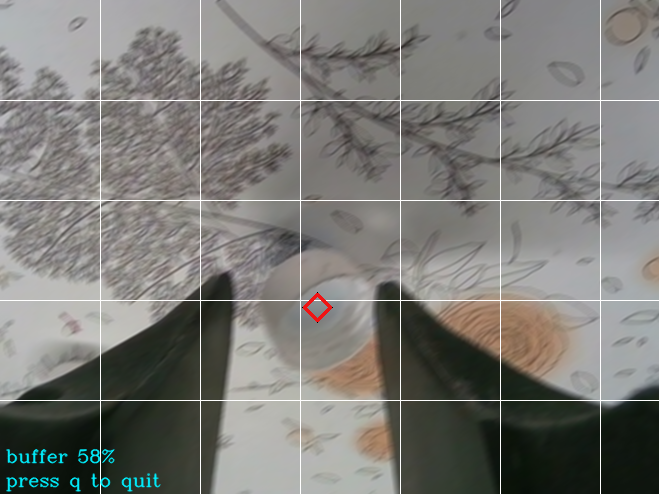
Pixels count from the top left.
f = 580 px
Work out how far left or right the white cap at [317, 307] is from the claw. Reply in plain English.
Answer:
The TCP must translate sideways to align with the white cap at [317, 307], by 0.4 centimeters to the right.
